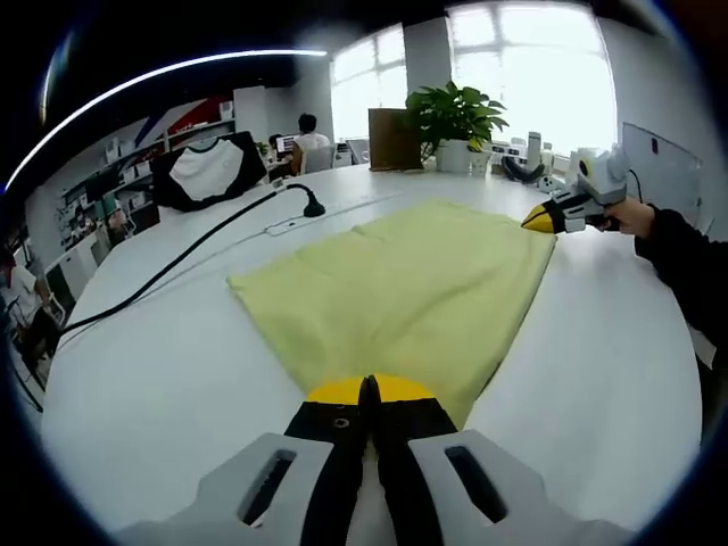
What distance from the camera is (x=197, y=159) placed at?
0.670 m

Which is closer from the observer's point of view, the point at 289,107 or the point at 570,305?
the point at 570,305

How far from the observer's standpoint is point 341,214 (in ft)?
1.261

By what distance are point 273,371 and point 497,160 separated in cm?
100.3

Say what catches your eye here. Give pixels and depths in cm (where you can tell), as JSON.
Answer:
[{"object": "black cable", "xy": [209, 236]}, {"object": "cardboard box", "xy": [391, 131], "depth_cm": 79.2}, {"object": "potted plant", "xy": [456, 120], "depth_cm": 68.9}, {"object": "pale yellow garment", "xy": [404, 290], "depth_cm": 18.4}, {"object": "dark sleeve", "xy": [683, 267]}, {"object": "white table", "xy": [137, 375]}]

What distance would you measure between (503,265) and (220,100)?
5479mm

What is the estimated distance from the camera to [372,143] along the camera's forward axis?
81.2cm

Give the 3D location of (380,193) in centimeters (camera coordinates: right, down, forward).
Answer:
(1.8, -16.5, 50.4)

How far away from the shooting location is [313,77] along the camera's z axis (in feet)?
11.275

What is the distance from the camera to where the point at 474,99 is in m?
0.632

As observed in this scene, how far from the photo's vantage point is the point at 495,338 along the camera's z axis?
0.132 metres

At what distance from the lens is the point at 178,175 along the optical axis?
2.013 ft

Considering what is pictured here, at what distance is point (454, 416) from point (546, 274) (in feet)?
0.607

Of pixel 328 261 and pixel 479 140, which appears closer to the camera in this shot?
pixel 328 261

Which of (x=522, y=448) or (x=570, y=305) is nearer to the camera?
(x=522, y=448)

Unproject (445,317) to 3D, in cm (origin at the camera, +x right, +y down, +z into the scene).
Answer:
(4.9, 3.2, 15.2)

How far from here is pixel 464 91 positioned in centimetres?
62.3

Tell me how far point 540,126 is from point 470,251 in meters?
2.324
